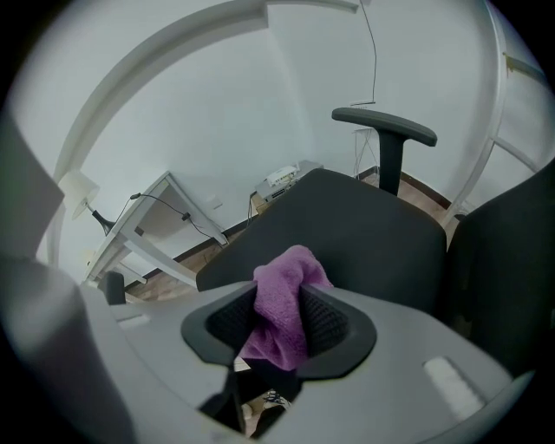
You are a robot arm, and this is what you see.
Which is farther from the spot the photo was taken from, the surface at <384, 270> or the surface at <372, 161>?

The surface at <372, 161>.

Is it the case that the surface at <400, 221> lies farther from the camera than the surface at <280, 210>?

Nope.

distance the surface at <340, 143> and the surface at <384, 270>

About 93.2 cm.

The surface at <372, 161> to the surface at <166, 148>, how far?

About 153.8 cm.

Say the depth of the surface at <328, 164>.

About 91.3 cm.

